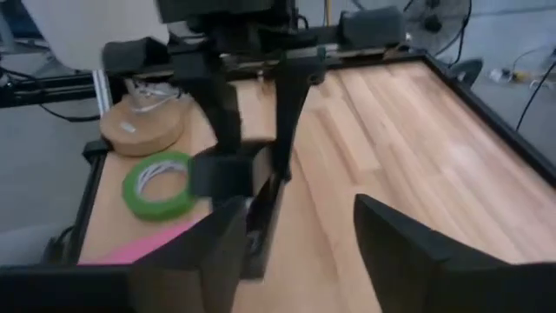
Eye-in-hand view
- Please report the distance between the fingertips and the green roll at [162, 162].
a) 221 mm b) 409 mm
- b
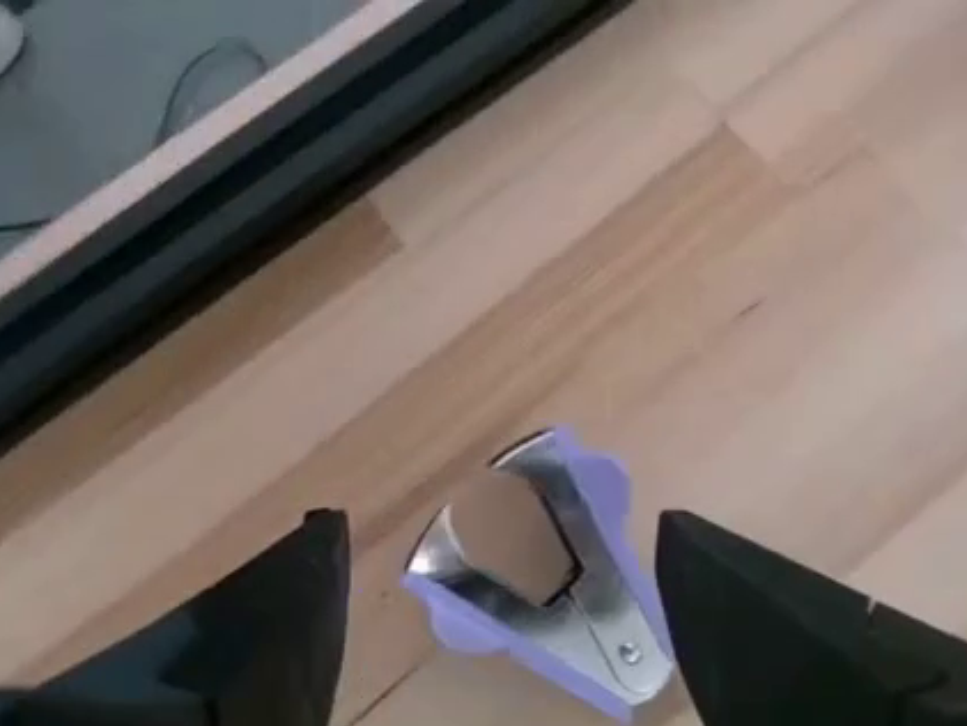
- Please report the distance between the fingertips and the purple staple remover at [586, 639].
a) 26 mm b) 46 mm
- b
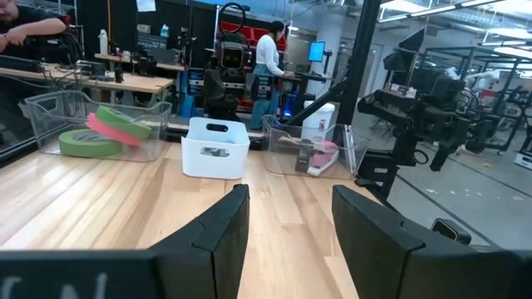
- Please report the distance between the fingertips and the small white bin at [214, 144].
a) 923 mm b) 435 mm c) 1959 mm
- b
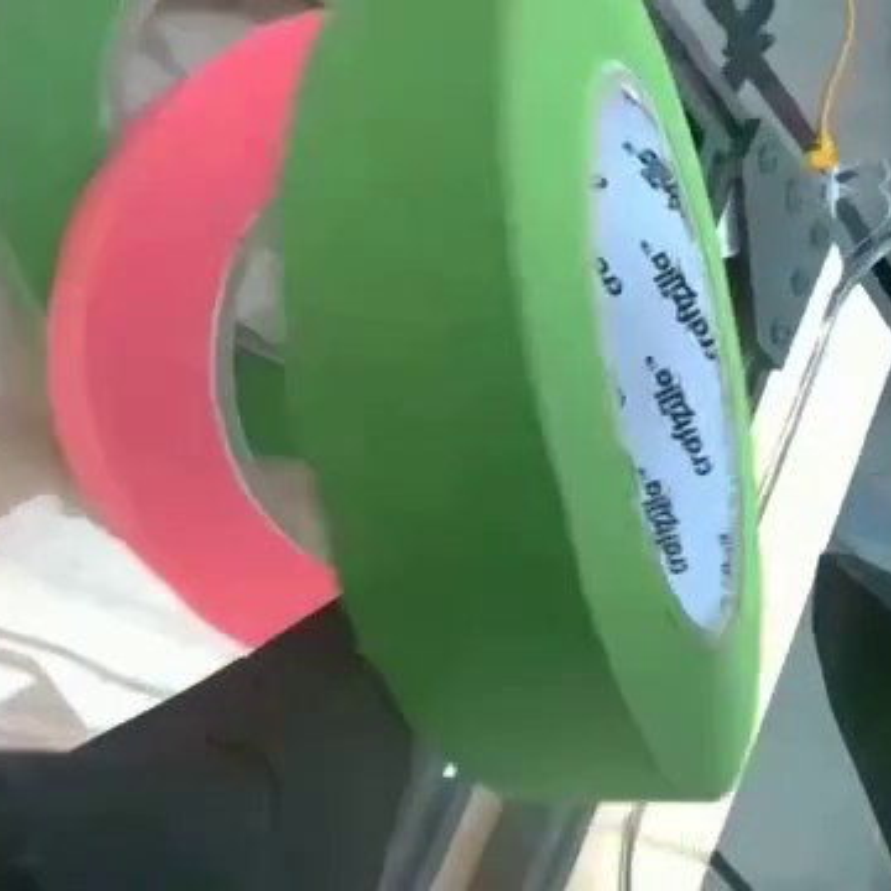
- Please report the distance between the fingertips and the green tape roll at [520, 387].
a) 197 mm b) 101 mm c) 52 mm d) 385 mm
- c
